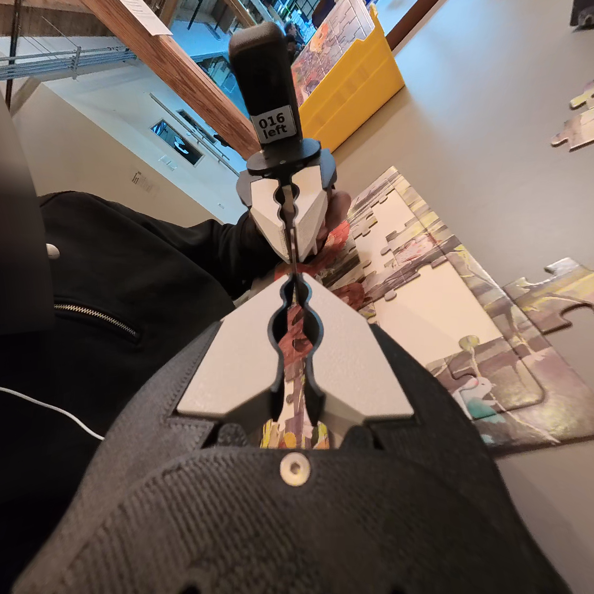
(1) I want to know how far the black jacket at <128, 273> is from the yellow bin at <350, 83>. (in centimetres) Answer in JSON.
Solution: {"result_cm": 46.1}
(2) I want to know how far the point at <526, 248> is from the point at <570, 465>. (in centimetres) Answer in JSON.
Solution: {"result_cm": 11.0}
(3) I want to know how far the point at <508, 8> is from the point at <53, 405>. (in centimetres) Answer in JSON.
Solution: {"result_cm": 66.8}
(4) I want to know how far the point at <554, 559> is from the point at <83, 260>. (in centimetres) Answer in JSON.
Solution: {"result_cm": 45.2}
